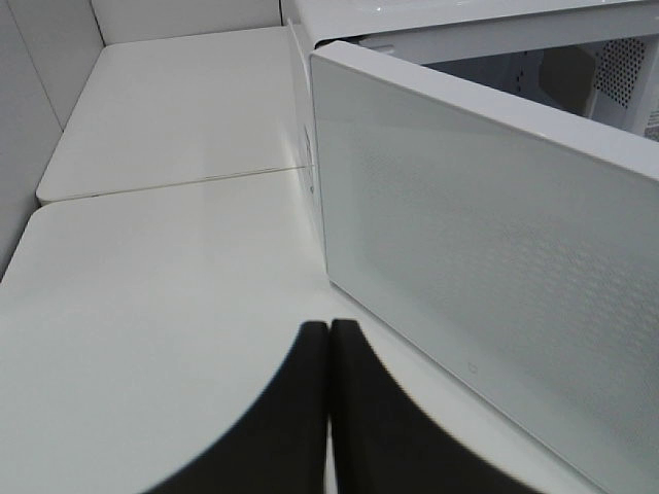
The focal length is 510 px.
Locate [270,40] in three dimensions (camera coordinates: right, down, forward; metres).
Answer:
(-0.121, -0.388, 1.077)

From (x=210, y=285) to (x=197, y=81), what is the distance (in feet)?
1.75

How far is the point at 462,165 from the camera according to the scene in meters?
0.32

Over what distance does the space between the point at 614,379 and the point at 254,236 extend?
403 millimetres

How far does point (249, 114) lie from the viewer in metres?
0.84

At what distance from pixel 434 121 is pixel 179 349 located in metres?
0.32

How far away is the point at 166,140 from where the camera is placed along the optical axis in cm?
78.8

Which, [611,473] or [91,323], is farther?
[91,323]

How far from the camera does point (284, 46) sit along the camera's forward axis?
1.04 m

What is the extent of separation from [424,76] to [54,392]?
16.31 inches

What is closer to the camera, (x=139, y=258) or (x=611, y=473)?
(x=611, y=473)

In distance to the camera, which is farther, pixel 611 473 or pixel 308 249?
pixel 308 249

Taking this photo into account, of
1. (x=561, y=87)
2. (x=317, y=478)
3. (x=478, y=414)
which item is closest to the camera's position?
(x=317, y=478)

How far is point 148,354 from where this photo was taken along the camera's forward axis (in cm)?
48.4

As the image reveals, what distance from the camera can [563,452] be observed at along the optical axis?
37.7 cm

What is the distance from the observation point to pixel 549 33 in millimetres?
427

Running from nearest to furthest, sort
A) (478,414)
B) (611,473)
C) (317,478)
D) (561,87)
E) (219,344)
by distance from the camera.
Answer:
(317,478) < (611,473) < (478,414) < (219,344) < (561,87)

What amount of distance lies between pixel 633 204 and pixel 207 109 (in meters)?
0.73

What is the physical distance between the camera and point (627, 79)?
473 millimetres

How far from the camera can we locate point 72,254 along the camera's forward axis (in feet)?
1.97

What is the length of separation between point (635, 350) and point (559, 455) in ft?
0.47

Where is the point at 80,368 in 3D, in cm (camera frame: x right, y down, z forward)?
(-22.9, 13.4, 47.6)

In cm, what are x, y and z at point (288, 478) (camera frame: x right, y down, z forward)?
(-0.5, 3.0, 6.0)
